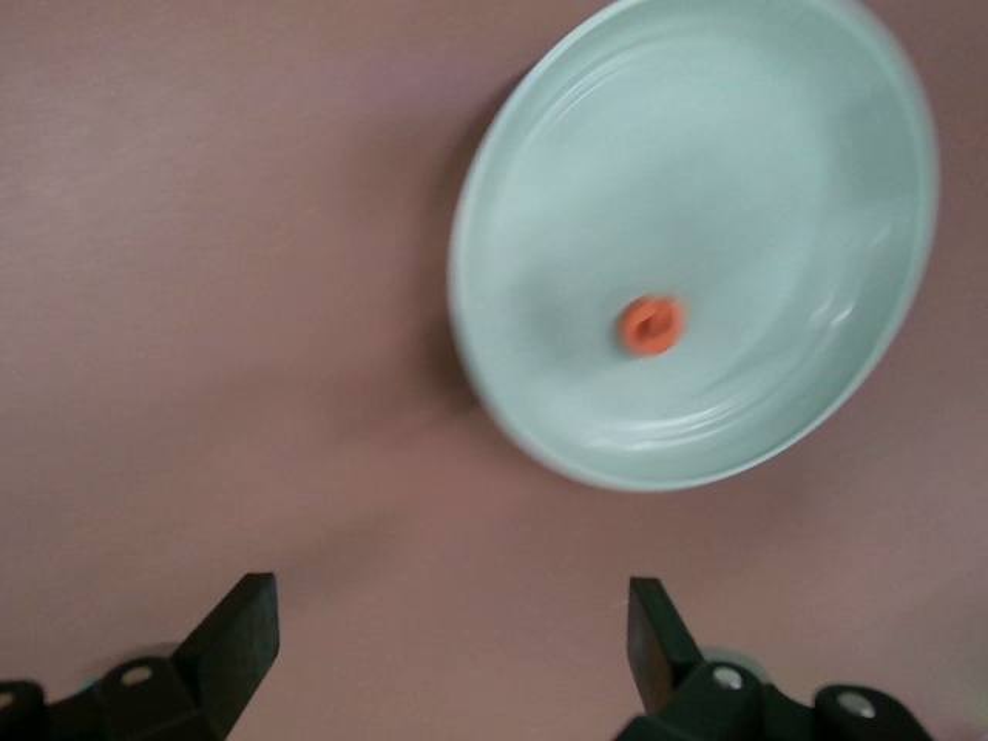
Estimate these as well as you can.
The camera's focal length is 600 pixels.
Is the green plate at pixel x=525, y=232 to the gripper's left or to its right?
Looks like right.
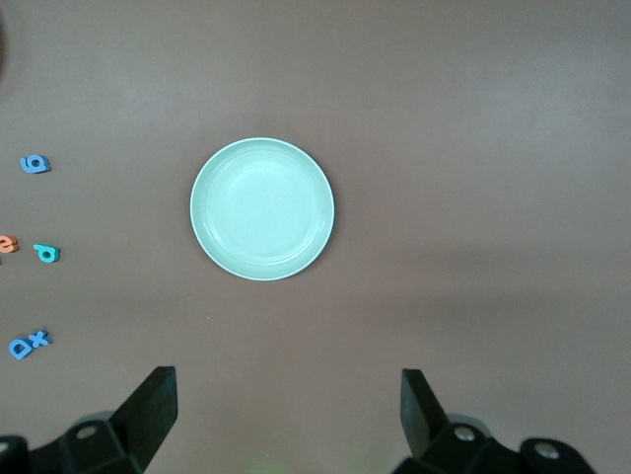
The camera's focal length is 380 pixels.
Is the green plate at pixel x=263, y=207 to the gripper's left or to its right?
Looks like left.
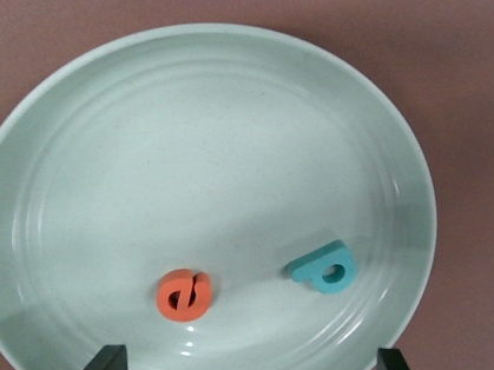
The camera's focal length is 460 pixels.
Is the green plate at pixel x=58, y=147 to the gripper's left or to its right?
Looks like left.
